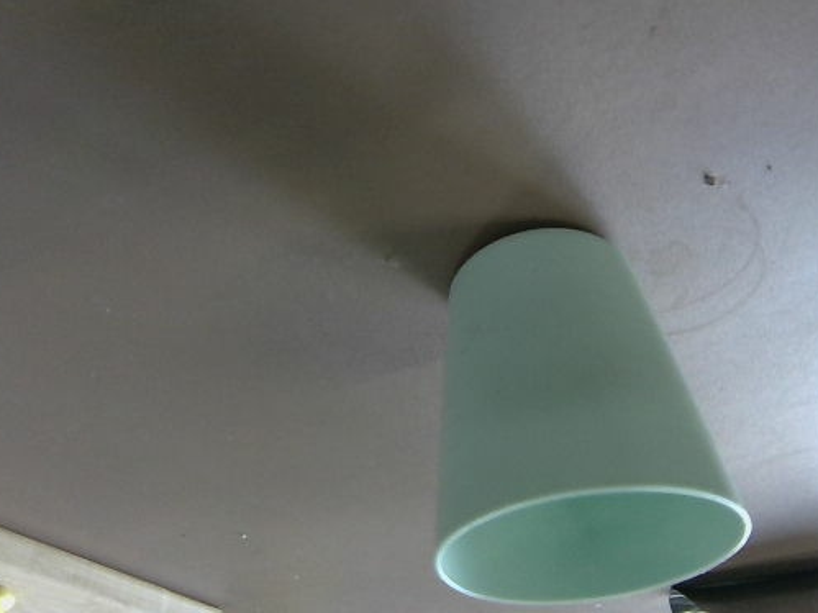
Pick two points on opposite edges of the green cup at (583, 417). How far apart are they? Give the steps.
Real size ≈ 6.4 cm
Endpoints: (442, 411), (699, 422)
Size in pixels = sqrt((699 - 442)^2 + (422 - 411)^2) = 257 px
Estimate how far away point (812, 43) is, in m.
0.18
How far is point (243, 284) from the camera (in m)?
0.23
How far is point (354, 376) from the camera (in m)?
0.27
